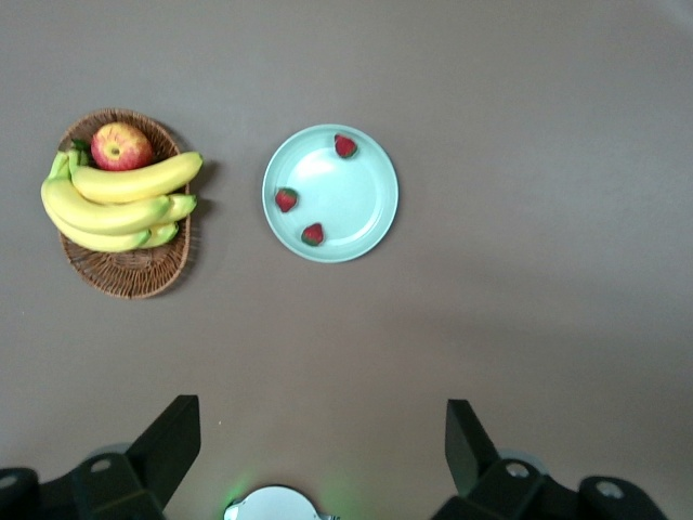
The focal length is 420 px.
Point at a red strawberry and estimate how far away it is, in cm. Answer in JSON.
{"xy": [344, 146], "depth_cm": 59.6}
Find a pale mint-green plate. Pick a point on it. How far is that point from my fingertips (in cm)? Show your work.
Where the fingertips would meet: pixel (323, 423), depth: about 16.4 cm
Pale mint-green plate: pixel (350, 194), depth: about 63.2 cm
Forward = object depth - fingertip depth = 63.2 - 16.4 = 46.8 cm
Right of the fingertips: about 1.1 cm
Down from the fingertips: about -16.8 cm
Distance = sqrt(forward^2 + right^2 + down^2) = sqrt(46.8^2 + 1.1^2 + (-16.8)^2) = 49.7 cm
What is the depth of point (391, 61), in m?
0.599
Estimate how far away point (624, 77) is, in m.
0.592
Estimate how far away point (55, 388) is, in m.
0.714
